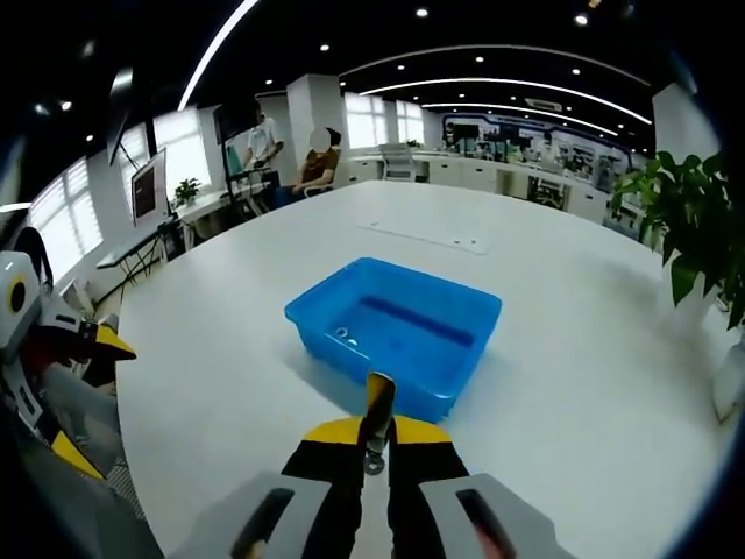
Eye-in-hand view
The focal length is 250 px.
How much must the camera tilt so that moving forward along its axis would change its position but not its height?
approximately 31°

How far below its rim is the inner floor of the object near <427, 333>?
approximately 50 millimeters

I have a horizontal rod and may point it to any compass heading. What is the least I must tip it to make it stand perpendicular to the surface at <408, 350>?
approximately 89°

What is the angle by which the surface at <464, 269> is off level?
approximately 0°

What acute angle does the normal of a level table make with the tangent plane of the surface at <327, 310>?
approximately 10°

